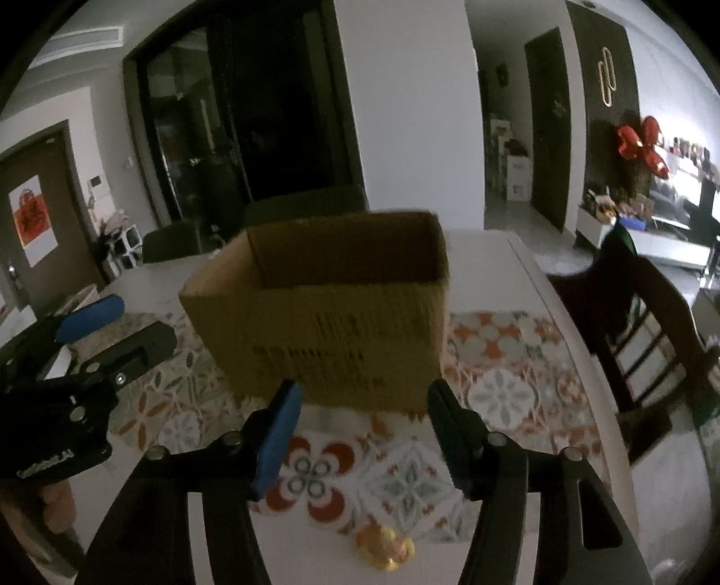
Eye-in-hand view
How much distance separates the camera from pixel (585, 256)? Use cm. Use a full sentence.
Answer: The camera is separated from pixel (585, 256) by 172.4 cm.
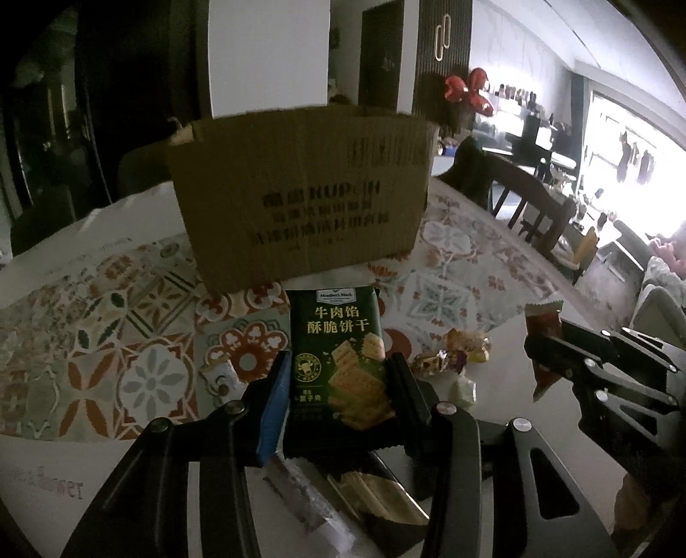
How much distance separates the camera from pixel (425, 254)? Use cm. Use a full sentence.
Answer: The camera is separated from pixel (425, 254) by 29.8 cm.
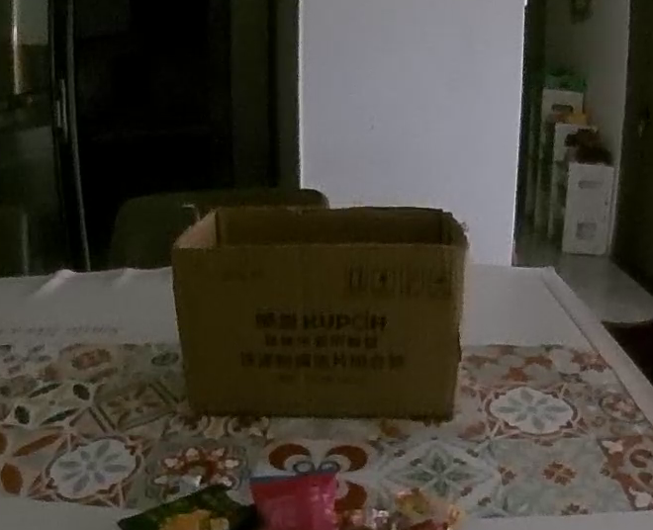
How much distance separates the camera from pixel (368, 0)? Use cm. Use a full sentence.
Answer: The camera is separated from pixel (368, 0) by 151.5 cm.
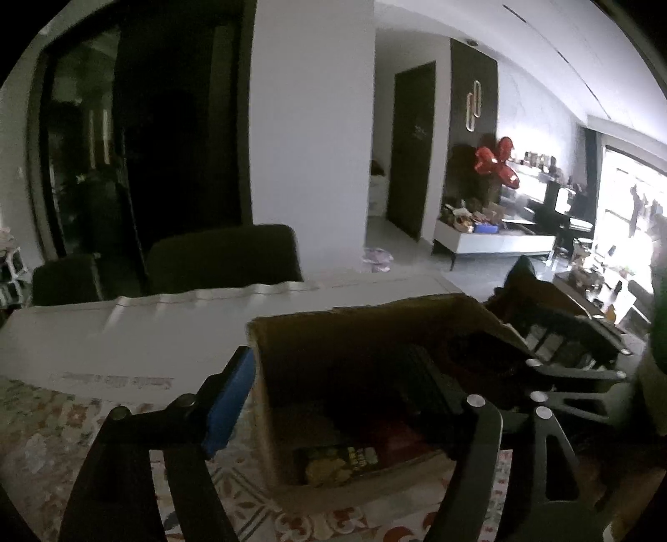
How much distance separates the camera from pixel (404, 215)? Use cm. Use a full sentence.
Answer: The camera is separated from pixel (404, 215) by 299.4 cm.
